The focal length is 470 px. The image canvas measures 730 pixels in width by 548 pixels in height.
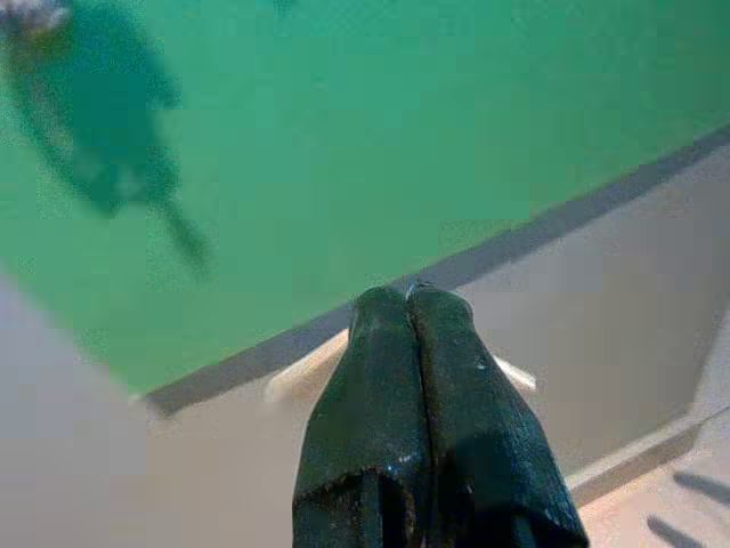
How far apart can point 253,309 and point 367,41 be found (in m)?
0.18

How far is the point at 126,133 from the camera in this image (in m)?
0.22

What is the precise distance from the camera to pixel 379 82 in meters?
0.25

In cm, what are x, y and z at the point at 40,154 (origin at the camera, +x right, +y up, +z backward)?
(-15.2, 5.5, -21.3)

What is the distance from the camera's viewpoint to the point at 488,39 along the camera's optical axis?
256 mm

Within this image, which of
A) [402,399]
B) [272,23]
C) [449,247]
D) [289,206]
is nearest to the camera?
[402,399]

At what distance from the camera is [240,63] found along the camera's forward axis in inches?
8.71

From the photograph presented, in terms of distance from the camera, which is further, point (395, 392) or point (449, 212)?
point (449, 212)

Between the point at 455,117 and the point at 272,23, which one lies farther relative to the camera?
the point at 455,117

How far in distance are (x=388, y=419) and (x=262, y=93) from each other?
0.21 meters

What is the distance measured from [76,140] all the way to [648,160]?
0.38 meters

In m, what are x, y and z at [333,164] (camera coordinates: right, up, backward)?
(-0.020, 0.062, -0.268)

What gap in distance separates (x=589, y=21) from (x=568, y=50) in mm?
18

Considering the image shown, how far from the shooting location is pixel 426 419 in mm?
63

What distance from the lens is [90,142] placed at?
0.22 m

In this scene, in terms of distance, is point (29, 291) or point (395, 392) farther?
point (29, 291)

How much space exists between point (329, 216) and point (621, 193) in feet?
0.82

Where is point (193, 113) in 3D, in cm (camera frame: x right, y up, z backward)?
(-8.6, 7.8, -22.7)

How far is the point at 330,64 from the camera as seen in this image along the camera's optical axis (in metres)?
0.24

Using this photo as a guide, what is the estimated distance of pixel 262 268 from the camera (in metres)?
0.29

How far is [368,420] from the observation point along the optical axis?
60 millimetres

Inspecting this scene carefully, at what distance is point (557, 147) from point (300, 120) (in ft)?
0.59

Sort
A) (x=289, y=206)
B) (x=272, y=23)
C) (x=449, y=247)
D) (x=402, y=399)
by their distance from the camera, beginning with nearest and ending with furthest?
(x=402, y=399) → (x=272, y=23) → (x=289, y=206) → (x=449, y=247)
